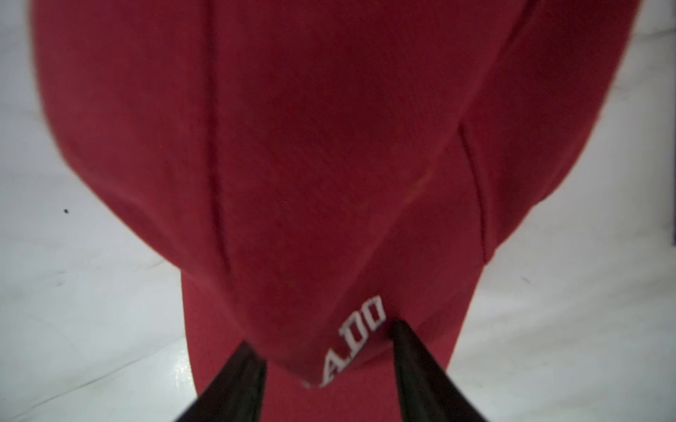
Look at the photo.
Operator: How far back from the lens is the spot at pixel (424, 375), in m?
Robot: 0.067 metres.
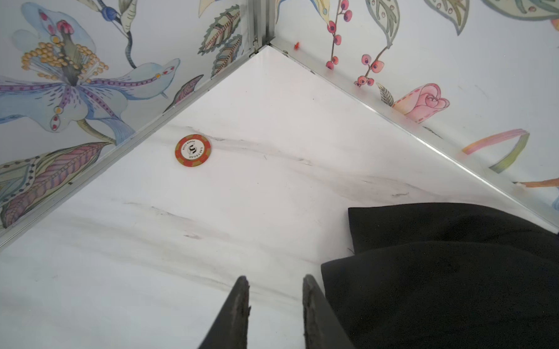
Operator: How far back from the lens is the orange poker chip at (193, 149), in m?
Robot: 0.240 metres.
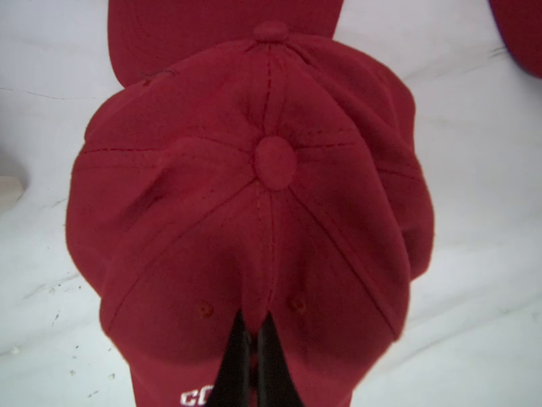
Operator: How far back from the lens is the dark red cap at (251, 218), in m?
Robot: 0.090 metres.
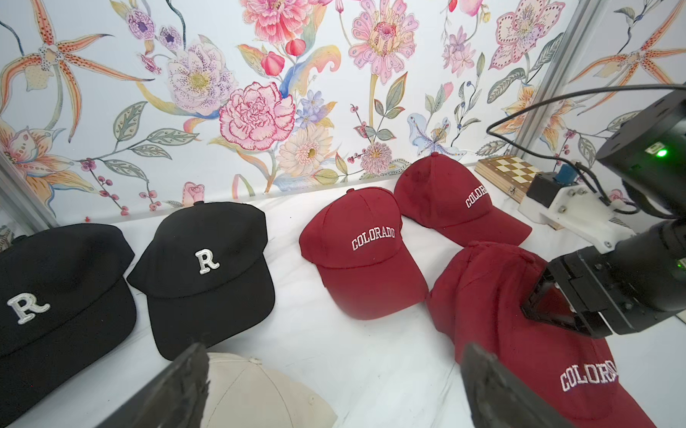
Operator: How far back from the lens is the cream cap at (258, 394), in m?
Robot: 0.224 metres.
